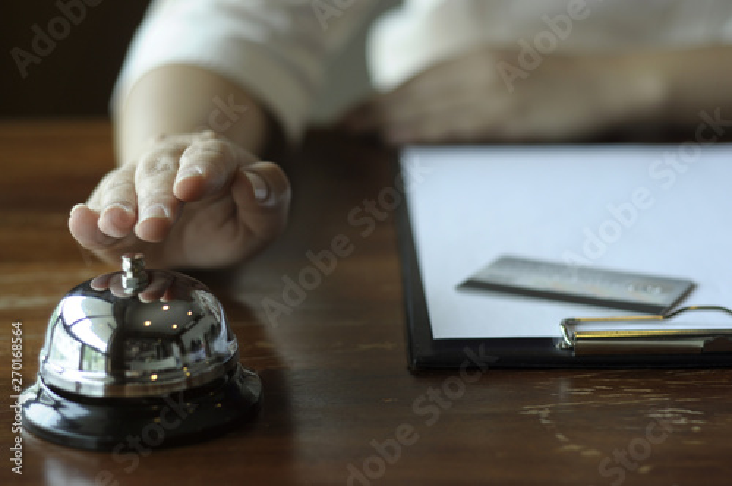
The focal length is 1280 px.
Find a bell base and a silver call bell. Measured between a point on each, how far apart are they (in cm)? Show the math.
Bell base: pixel (142, 415), depth ≈ 45.7 cm
Silver call bell: pixel (138, 365), depth ≈ 45.6 cm
Difference across the image ≈ 1.8 cm
Depth difference = 45.7 - 45.6 = 0.1 cm
Straight-line distance = sqrt(difference across the image^2 + depth difference^2) = sqrt(1.8^2 + 0.1^2) = 1.8 cm
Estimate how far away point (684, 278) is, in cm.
59.0
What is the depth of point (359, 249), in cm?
66.6
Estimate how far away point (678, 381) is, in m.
0.50
